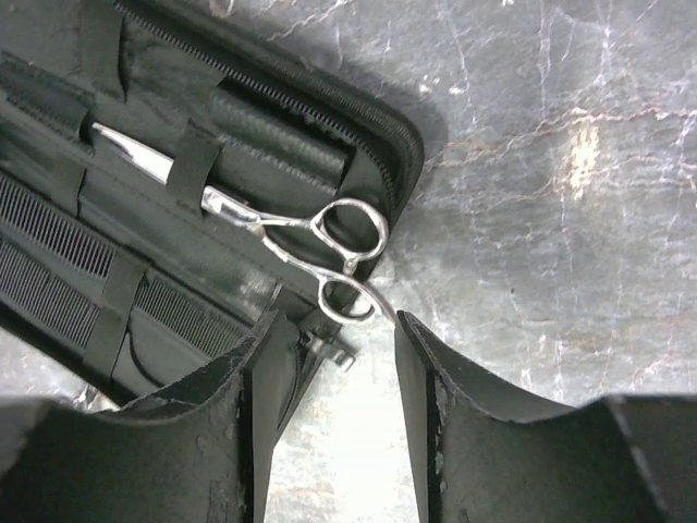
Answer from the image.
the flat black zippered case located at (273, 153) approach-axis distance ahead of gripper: 2.3 inches
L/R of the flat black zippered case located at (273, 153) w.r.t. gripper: Left
